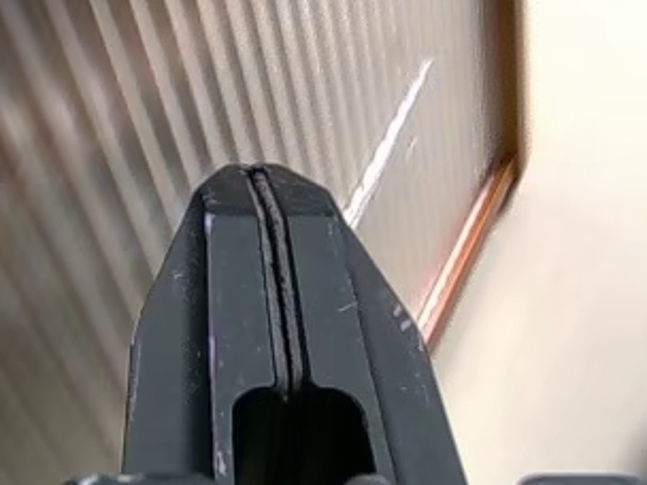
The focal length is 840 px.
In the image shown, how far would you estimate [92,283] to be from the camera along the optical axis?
130 mm

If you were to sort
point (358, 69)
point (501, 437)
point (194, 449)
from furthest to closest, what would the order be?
point (501, 437) → point (358, 69) → point (194, 449)

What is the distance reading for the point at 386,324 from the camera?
0.263 ft

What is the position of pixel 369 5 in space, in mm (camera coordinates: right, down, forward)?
(10, -53, 187)

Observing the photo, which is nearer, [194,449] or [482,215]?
[194,449]

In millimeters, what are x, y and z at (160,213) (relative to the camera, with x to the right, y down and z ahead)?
(-28, -5, 140)

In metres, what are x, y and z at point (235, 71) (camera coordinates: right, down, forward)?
(-0.016, -0.031, 0.149)

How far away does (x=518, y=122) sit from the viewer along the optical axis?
30.6 centimetres

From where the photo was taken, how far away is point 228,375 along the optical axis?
0.07m

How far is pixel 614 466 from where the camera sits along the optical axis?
0.796 ft

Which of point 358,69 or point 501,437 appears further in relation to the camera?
point 501,437

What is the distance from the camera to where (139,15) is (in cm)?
12.4

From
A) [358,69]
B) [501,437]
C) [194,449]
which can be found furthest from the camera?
[501,437]

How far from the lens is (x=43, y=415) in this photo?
0.421 ft

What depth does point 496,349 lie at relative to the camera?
279 millimetres

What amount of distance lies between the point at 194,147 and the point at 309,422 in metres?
0.08

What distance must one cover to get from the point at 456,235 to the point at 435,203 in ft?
0.14

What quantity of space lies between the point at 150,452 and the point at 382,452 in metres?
0.02

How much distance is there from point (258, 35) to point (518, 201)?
0.639 feet

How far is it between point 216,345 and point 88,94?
6.2cm

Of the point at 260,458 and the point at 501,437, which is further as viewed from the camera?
the point at 501,437

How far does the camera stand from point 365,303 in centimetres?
8.1

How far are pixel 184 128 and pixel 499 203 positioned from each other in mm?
188
